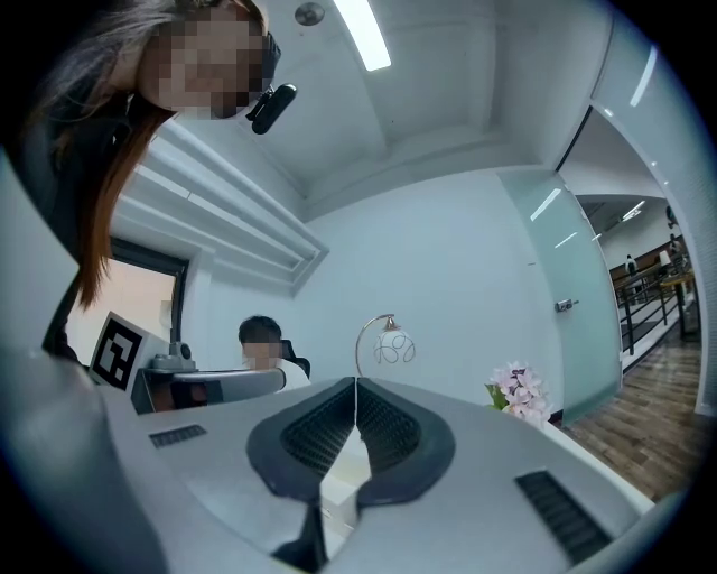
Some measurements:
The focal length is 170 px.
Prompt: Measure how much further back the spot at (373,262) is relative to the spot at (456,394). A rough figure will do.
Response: 46 cm

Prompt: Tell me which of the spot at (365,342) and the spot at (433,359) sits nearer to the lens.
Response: the spot at (433,359)

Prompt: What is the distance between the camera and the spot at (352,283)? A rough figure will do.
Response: 153 cm

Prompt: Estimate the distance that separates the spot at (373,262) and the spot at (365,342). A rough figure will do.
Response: 70 cm

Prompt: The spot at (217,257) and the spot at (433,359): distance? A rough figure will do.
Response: 181 cm

